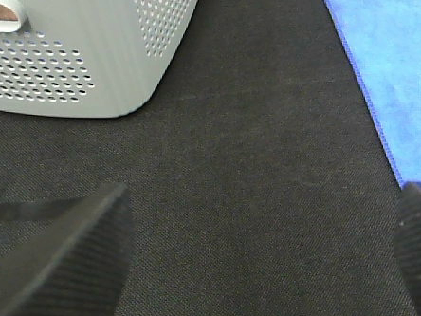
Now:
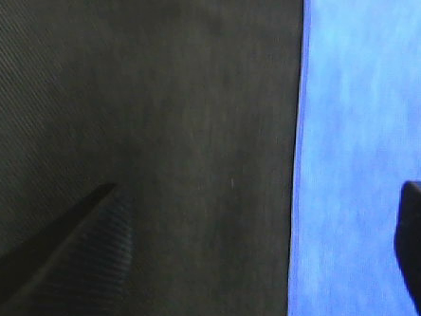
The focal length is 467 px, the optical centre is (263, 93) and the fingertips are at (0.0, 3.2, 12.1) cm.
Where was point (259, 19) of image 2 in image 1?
[322, 77]
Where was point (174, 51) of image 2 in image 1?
[278, 112]
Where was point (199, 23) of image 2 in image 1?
[286, 93]
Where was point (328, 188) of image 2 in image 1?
[417, 157]
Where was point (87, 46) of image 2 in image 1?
[229, 126]
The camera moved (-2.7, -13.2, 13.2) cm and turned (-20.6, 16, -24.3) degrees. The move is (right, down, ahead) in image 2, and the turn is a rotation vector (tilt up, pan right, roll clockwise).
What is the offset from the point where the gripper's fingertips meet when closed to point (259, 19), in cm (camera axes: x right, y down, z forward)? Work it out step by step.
Same point in image 1: (322, 77)
Lens distortion: small
Corrected for the turn = (322, 77) rotated by (20.6, -16, 24.3) degrees = (232, -97)
Disparity in y = -97 - 19 = -116 px
Pixels from centre = -97 - 93 = -190 px
Depth = (focal length * move down - pixels from centre * move ahead) / disparity = (467 * (-13.2) - (-190) * 13.2) / (-116) = (-6164.4 - (-2508)) / (-116) = -3656.4 / (-116) = 31.5 cm
Right of the camera = (x - centre x) * depth / focal length = (259 - 263) * 31.5 / 467 = -0.3 cm
Down from the camera = (y - centre y) * depth / focal length = (19 - 93) * 31.5 / 467 = -5.0 cm
From the fingertips = (right, down, depth) - fingertips = (-0.3, -5.0, 31.5) - (0.0, 3.2, 12.1) = (-0.3, -8.2, 19.4) cm
Would closing now pinch that exact spot? no
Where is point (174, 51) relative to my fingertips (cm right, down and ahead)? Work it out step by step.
Same point in image 1: (278, 112)
Lens distortion: small
Corrected for the turn = (278, 112) rotated by (20.6, -16, 24.3) degrees = (173, -83)
Disparity in y = -83 - 51 = -134 px
Pixels from centre = -83 - 93 = -176 px
Depth = (focal length * move down - pixels from centre * move ahead) / disparity = (467 * (-13.2) - (-176) * 13.2) / (-134) = (-6164.4 - (-2323.2)) / (-134) = -3841.2 / (-134) = 28.7 cm
Right of the camera = (x - centre x) * depth / focal length = (174 - 263) * 28.7 / 467 = -5.5 cm
Down from the camera = (y - centre y) * depth / focal length = (51 - 93) * 28.7 / 467 = -2.6 cm
From the fingertips = (right, down, depth) - fingertips = (-5.5, -2.6, 28.7) - (0.0, 3.2, 12.1) = (-5.5, -5.8, 16.6) cm
Would closing now pinch that exact spot? no
